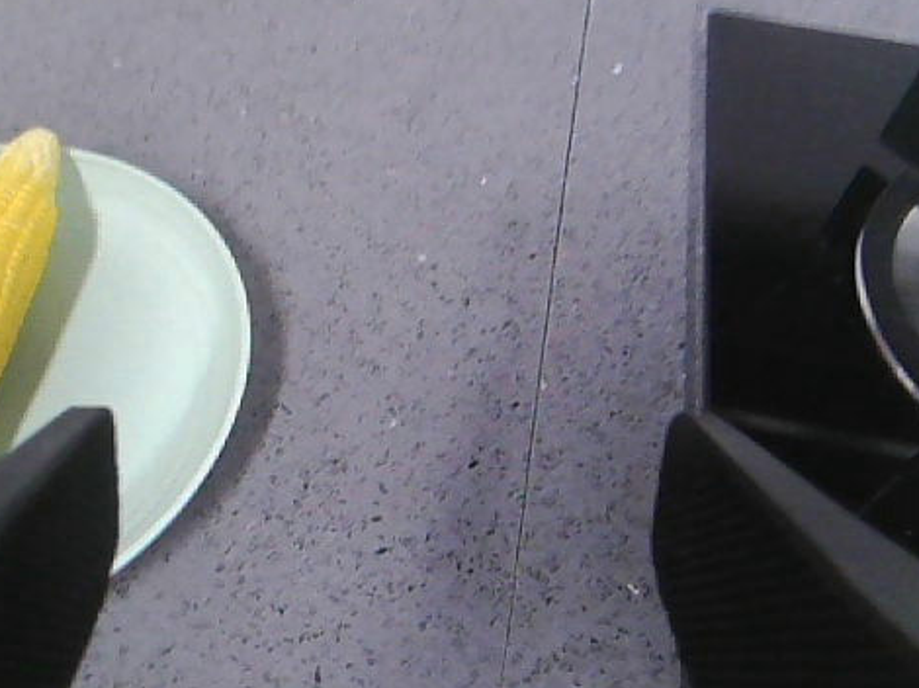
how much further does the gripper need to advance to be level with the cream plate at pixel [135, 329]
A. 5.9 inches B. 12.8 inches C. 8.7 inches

C

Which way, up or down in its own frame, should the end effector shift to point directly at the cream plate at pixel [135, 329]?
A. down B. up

A

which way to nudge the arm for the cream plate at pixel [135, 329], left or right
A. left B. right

A

